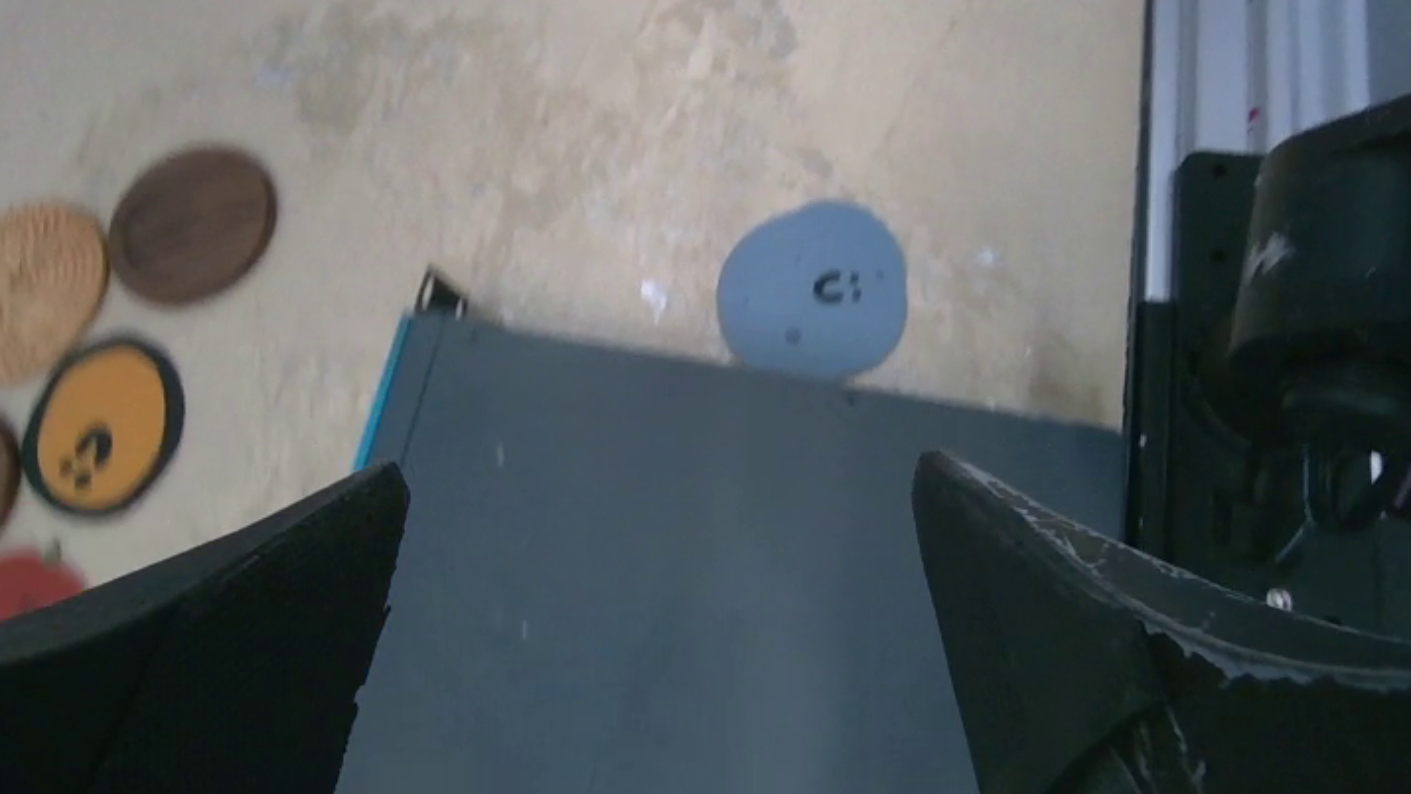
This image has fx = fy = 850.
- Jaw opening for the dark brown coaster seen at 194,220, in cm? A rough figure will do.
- 9cm.
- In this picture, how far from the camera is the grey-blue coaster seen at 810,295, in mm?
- 379mm.
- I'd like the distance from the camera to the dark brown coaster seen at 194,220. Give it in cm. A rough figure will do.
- 43cm.
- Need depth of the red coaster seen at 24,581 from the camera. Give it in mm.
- 386mm.
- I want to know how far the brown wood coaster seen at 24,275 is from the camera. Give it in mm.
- 432mm.
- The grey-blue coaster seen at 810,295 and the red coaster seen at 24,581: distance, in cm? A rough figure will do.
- 38cm.
